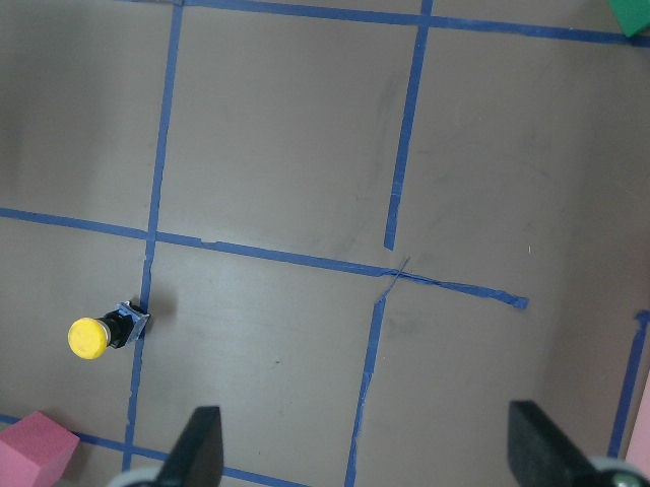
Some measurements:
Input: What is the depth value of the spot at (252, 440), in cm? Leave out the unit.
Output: 48.8
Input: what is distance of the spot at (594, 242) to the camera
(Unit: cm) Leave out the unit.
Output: 42.6
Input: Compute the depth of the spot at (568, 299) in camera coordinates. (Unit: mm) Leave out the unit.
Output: 433
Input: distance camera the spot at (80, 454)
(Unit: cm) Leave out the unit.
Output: 52.0
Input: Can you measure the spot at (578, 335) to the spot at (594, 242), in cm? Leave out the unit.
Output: 8.6
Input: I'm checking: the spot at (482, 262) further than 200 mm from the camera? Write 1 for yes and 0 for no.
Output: 1
